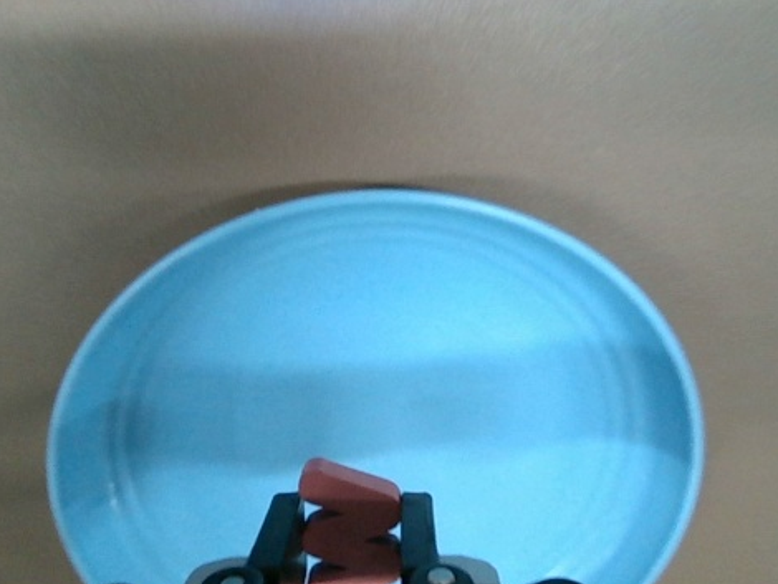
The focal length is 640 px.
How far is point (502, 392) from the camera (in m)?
0.205
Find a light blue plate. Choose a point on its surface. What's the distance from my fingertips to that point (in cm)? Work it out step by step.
Where the fingertips would meet: at (352, 525), depth ~ 16.4 cm
Light blue plate: at (436, 343), depth ~ 19.7 cm
Forward = object depth - fingertip depth = 19.7 - 16.4 = 3.3 cm
Right of the fingertips ~ 2.4 cm
Down from the fingertips ~ -4.4 cm
Total distance = sqrt(forward**2 + right**2 + down**2) = sqrt(3.3**2 + 2.4**2 + (-4.4)**2) = 6.0 cm
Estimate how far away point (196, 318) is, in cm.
18.5
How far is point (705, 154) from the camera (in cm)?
18.0
